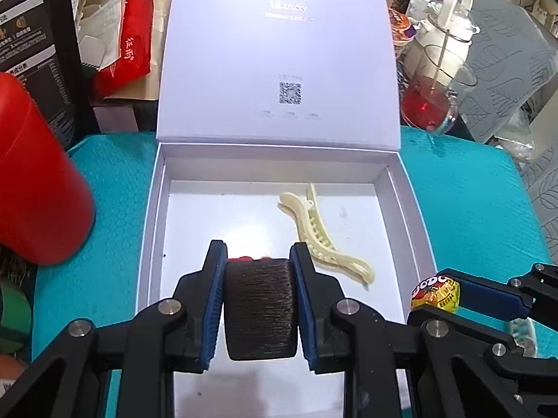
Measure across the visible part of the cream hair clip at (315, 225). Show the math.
Actual span ~ 9.7 cm
Endpoints: (293, 193), (353, 279)
Apparent span = sqrt((353 - 293)**2 + (279 - 193)**2) = 105 px
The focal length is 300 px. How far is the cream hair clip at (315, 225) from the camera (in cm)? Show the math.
Distance = focal length * actual span / apparent span = 300 * 9.7 / 105 = 27.7 cm
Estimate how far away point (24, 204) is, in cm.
16.4
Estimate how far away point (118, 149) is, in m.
0.295
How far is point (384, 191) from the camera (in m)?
0.286
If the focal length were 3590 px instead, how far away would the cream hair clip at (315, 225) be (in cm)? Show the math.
Distance = focal length * actual span / apparent span = 3590 * 9.7 / 105 = 331.6 cm
